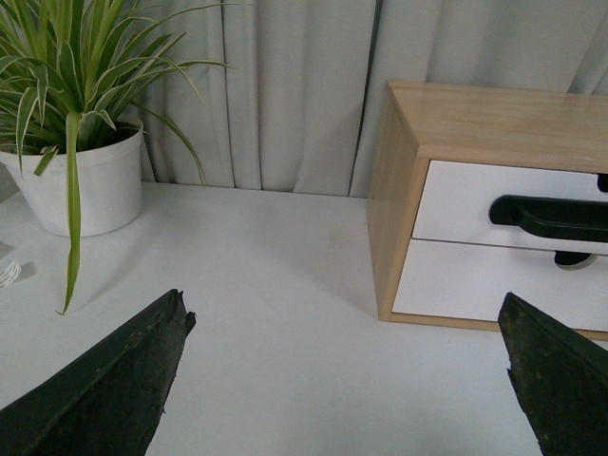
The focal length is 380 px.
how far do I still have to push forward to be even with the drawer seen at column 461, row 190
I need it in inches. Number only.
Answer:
8.9
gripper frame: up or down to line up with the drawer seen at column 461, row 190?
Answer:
down
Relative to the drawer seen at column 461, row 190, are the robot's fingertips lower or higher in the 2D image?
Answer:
lower
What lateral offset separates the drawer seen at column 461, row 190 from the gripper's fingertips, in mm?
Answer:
129 right
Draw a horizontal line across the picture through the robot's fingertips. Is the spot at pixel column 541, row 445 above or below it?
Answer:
below
